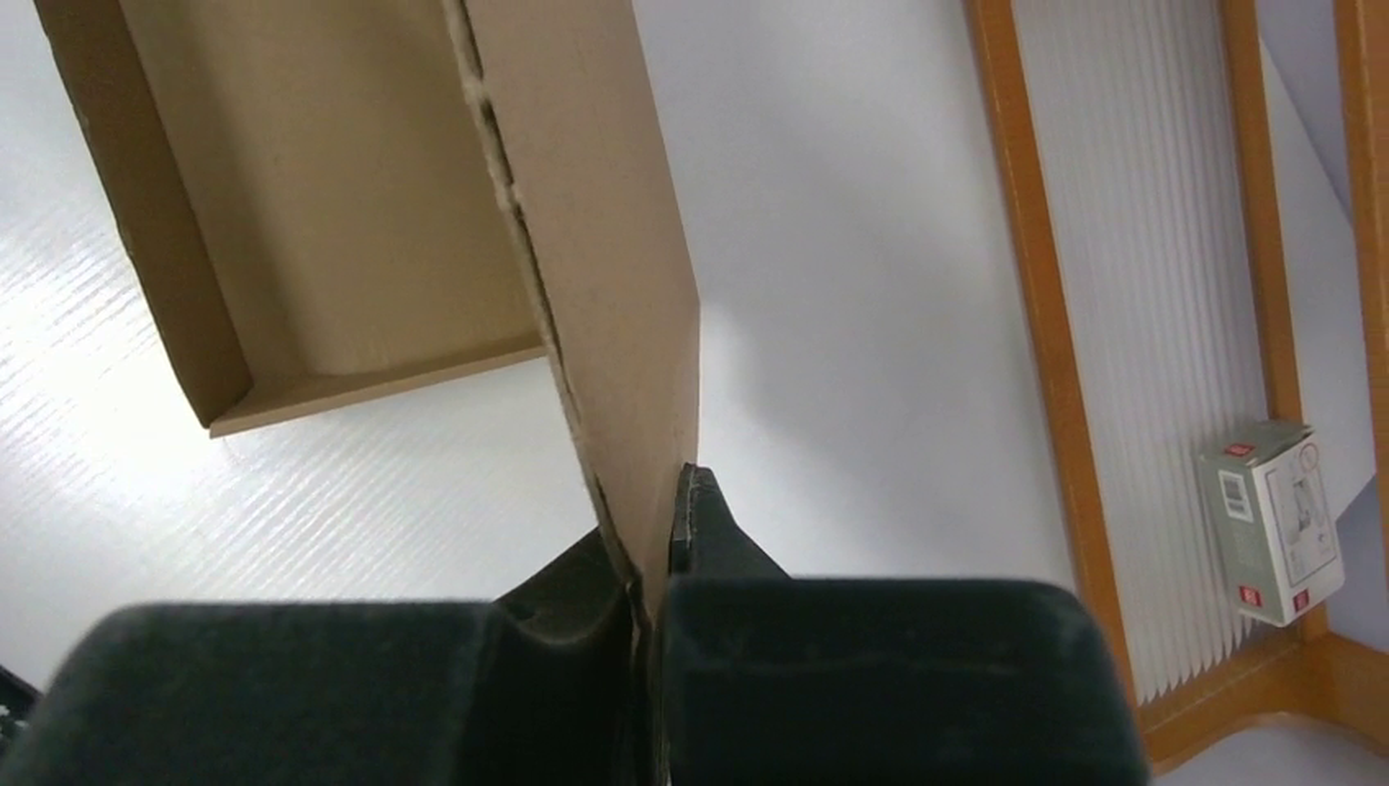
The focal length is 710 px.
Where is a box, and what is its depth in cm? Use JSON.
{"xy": [1260, 474], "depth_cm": 41.7}
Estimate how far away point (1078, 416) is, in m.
0.407
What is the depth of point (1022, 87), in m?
0.366
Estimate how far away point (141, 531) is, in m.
0.291
